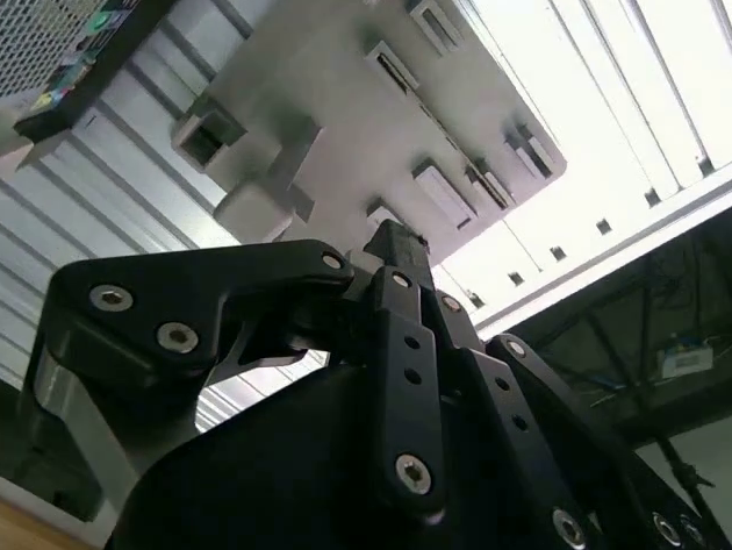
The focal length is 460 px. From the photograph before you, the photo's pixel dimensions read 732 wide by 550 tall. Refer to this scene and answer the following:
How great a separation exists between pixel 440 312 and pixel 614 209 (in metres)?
0.300

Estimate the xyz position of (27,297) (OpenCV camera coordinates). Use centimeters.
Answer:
(-31.9, 2.1, 42.8)

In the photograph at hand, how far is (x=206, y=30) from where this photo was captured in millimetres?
302

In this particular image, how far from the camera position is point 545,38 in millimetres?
296

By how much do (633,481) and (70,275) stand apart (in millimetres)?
109

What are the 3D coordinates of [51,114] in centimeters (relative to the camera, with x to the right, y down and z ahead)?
(-21.6, -11.0, 31.2)

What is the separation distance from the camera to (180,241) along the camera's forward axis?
0.391 m

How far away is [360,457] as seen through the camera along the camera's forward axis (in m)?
0.070

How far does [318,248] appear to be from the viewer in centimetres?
11.9

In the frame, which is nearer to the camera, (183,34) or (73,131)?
(183,34)

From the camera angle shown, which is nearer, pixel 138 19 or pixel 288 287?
pixel 288 287

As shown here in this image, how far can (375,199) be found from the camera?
1.156ft

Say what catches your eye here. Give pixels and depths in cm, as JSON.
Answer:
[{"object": "table", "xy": [646, 100], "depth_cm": 31.5}]

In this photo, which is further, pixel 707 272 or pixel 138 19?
pixel 707 272

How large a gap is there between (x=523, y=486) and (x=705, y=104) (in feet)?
1.163

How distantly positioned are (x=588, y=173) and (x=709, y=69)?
96mm

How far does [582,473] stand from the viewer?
0.096 m

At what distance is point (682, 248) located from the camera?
1232 mm
